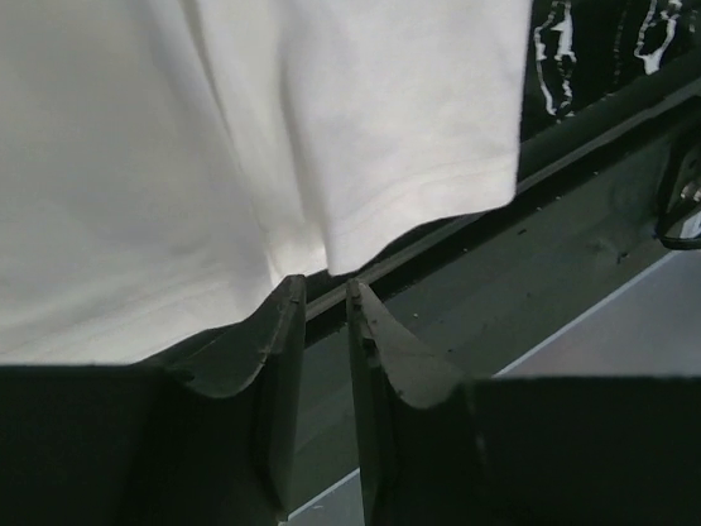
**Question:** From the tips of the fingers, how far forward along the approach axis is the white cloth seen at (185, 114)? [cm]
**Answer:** 2.6 cm.

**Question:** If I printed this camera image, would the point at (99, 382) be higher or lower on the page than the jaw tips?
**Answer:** Lower.

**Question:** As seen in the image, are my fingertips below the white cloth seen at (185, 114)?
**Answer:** Yes.

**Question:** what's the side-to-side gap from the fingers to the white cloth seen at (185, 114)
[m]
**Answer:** Left 0.037 m.

